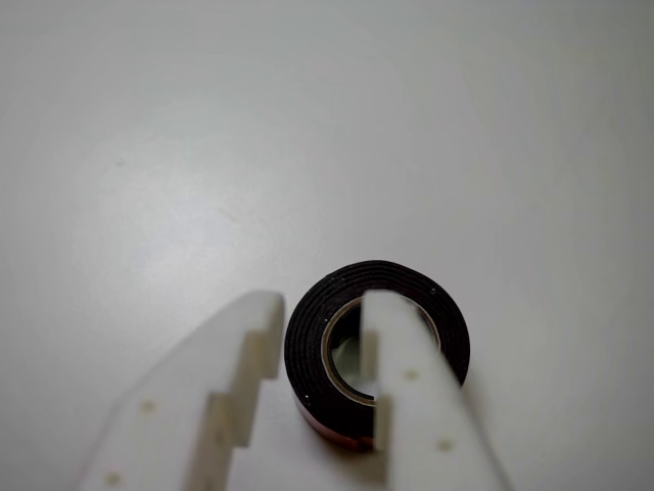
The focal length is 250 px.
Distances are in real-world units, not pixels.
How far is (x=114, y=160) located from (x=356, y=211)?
24.7 cm

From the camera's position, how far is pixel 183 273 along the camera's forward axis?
0.221 metres

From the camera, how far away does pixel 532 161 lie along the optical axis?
24.4cm

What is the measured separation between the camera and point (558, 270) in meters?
0.217

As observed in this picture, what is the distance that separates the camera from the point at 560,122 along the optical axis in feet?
0.837

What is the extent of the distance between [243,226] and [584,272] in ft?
0.994

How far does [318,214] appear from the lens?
0.233 m

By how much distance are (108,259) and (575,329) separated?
15.95 inches

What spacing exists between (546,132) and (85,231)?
1.506ft

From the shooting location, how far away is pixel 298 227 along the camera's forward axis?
0.755 ft

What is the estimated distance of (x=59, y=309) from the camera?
0.215 metres

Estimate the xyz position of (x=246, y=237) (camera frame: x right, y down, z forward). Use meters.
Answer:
(-0.066, -0.007, 0.229)

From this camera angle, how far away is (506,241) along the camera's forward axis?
0.223m

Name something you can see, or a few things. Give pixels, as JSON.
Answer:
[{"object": "roll", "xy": [312, 358]}]

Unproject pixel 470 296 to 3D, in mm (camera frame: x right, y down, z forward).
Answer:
(127, 43, 212)
